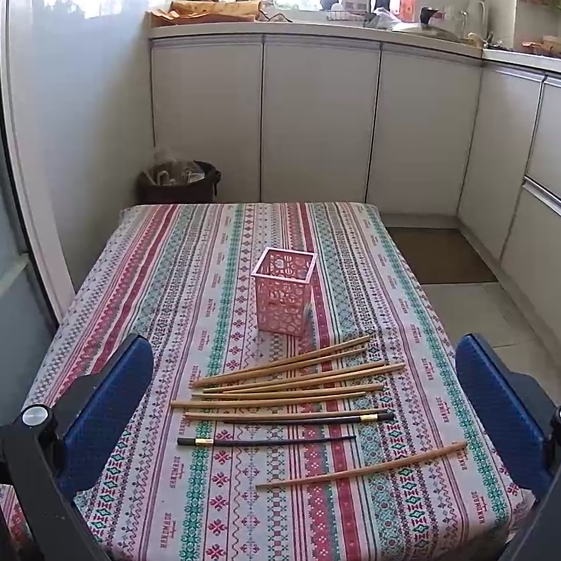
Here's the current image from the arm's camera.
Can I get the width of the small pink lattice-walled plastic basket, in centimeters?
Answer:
7.7 centimetres.
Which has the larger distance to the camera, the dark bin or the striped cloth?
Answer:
The dark bin.
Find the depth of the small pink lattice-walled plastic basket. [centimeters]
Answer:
50.9 centimetres.
